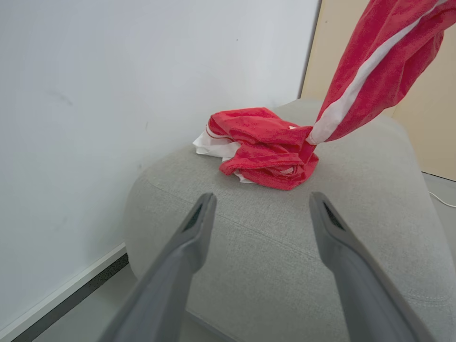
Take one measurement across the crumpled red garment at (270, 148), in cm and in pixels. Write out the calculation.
Actual size ≈ 18.3 cm
Opposite edges: (221, 137), (318, 159)
Size in pixels = √((318 − 221)² + (159 − 137)²) = 99 px
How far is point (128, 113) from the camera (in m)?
0.47
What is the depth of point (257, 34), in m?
0.81
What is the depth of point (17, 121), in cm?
31.2
